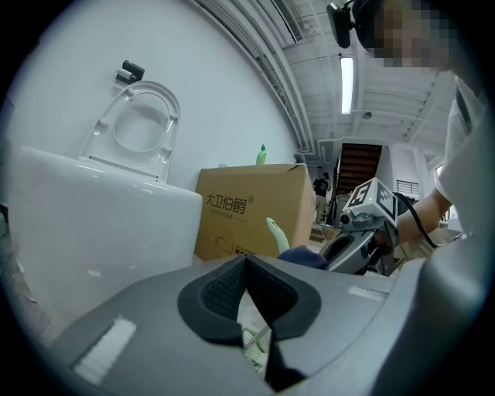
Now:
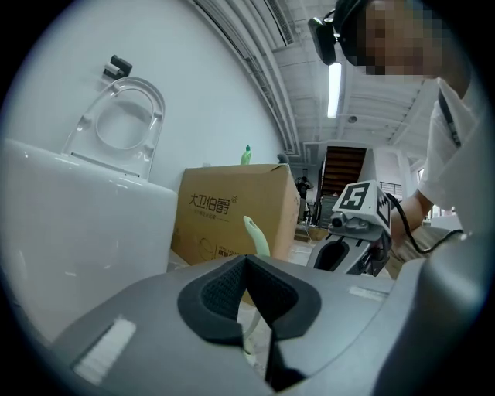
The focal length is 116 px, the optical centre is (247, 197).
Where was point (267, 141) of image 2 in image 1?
[281, 139]
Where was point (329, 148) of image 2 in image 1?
[344, 145]
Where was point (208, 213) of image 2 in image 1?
[225, 213]
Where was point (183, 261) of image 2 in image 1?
[200, 259]
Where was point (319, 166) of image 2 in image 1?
[334, 164]
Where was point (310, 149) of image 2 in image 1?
[325, 147]
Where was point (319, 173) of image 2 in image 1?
[334, 171]
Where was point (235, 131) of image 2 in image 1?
[249, 131]
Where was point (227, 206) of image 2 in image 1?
[244, 206]
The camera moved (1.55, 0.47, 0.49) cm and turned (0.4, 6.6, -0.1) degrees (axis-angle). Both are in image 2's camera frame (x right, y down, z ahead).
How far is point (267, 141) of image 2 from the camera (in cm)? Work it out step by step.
In image 1: (281, 139)
Lens distortion: small
Without the rotation = (281, 139) rotated by (-0.4, -6.6, 0.1) degrees = (267, 142)
Disparity in y = 142 - 141 = 1 px, too small to triangulate
Depth ≈ 227.1 cm
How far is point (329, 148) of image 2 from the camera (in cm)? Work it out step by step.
In image 1: (344, 145)
Lens distortion: too large to triangulate
Depth ≈ 298.7 cm
